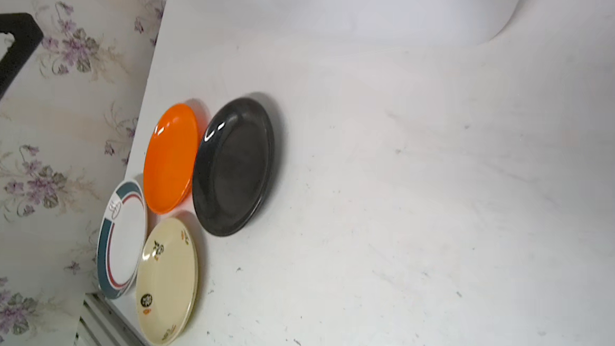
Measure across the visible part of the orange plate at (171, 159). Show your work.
Physical span ≈ 15.1 cm
Opposite edges: (159, 214), (183, 104)
Apparent span = √((183 − 159)² + (214 − 104)²) = 113 px
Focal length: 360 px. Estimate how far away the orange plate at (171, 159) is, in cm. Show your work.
Depth = focal length × physical span ÷ apparent span = 360 × 15.1 ÷ 113 = 48.1 cm
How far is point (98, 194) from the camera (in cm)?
68.6
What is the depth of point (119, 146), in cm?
70.1
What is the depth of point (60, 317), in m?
0.67
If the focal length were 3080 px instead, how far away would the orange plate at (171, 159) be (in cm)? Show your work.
Depth = focal length × physical span ÷ apparent span = 3080 × 15.1 ÷ 113 = 411.6 cm
